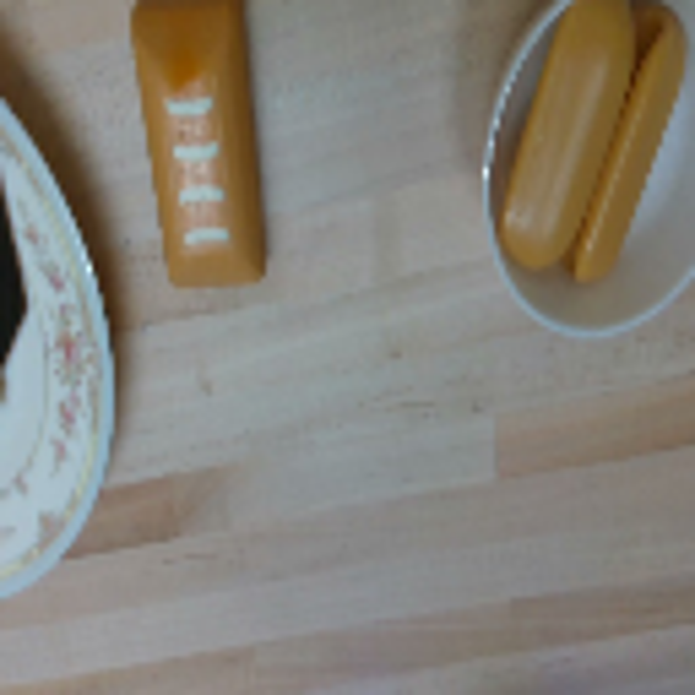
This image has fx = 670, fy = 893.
- Is point 665,523 set back farther from the camera than point 578,263?
- Yes
- I want to know how far point 116,225 is from the camera. In mm, please. Reply in plain English.
- Close to 357 millimetres.
- Estimate the distance from the camera to point 594,333. In mm, please. Reply in plain English.
- I'd say 334 millimetres.
- how far is point 116,40 from point 312,306 in real life
In mm, please. Reply in plain English.
- I'd say 139 millimetres.
- how far away is point 116,40 from the camera in this shot
In mm, please. Reply in plain English.
- 328 millimetres.
